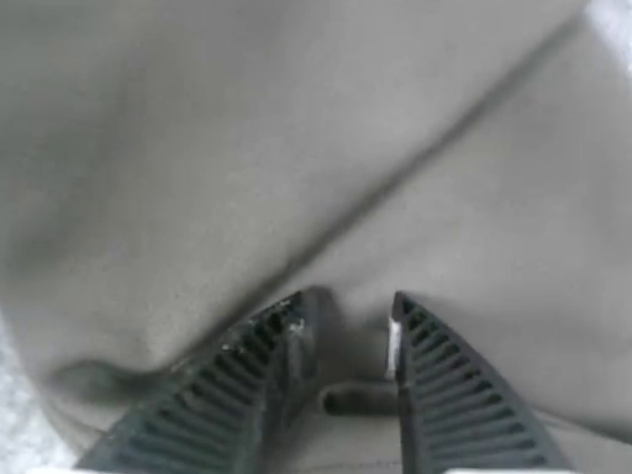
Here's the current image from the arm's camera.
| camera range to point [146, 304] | 13cm. |
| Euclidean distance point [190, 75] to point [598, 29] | 10cm. |
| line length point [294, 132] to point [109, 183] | 4cm. |
